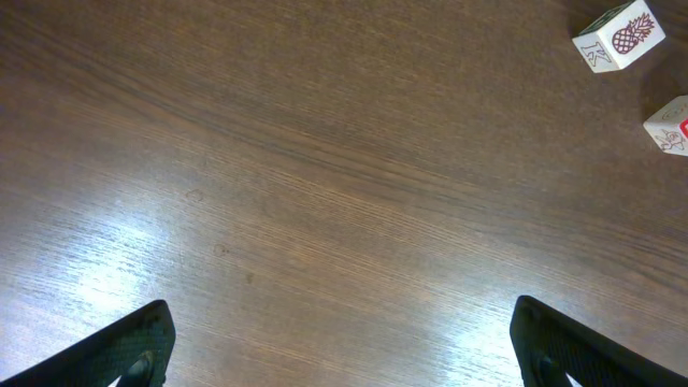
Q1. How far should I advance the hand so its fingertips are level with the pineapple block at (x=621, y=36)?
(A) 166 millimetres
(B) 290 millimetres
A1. (A)

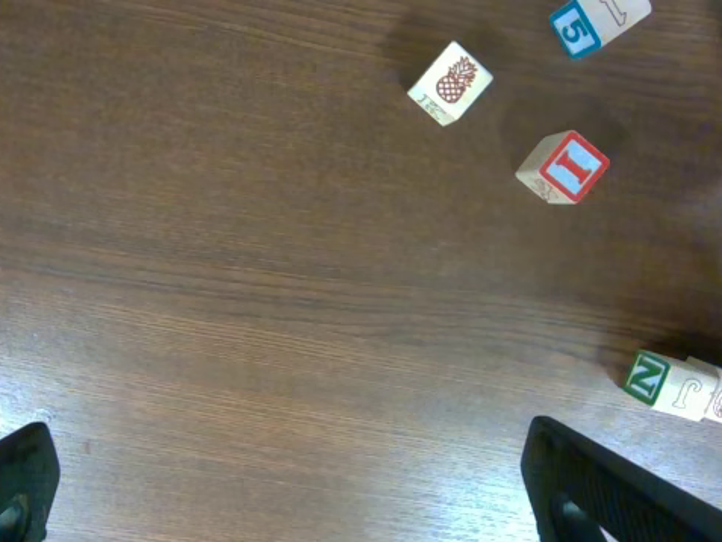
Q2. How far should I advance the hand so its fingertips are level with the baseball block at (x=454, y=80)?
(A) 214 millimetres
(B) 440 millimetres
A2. (A)

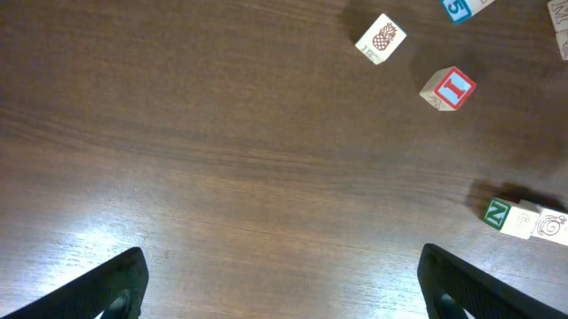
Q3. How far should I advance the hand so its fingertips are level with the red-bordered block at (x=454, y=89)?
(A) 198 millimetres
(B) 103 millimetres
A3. (A)

